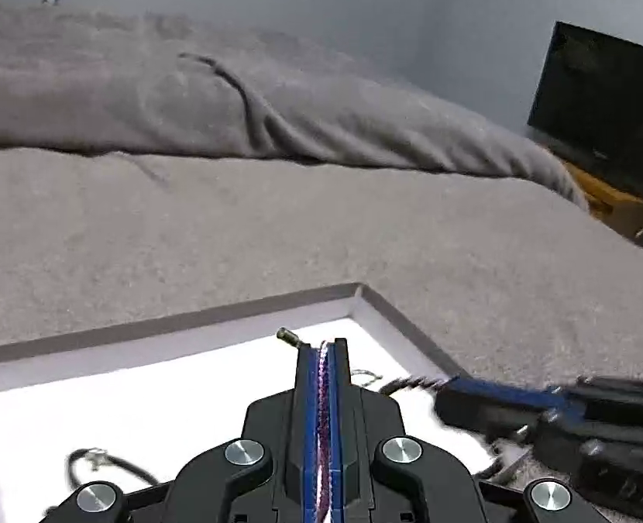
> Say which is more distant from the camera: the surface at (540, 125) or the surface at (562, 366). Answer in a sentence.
The surface at (540, 125) is the more distant one.
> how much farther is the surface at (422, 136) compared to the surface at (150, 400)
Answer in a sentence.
The surface at (422, 136) is farther by 534 millimetres.
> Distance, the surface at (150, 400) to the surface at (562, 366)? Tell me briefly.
About 343 millimetres apart.
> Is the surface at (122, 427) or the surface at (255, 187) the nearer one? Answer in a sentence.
The surface at (122, 427) is closer.
